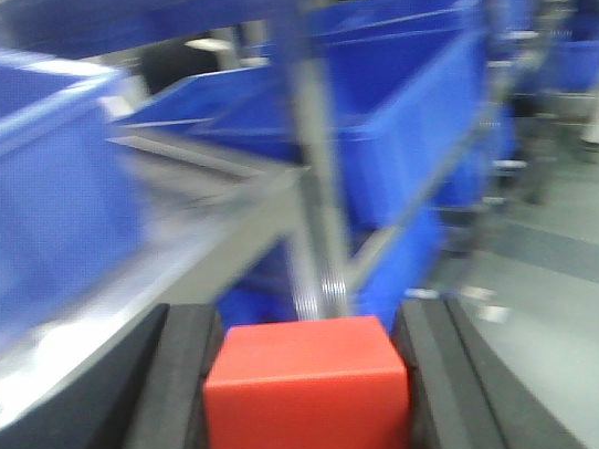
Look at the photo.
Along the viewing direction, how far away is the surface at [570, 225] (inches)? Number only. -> 73.7
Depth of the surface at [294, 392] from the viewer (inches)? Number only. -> 3.7
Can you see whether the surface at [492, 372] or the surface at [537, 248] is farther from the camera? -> surface at [537, 248]
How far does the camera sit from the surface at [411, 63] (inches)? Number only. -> 44.6
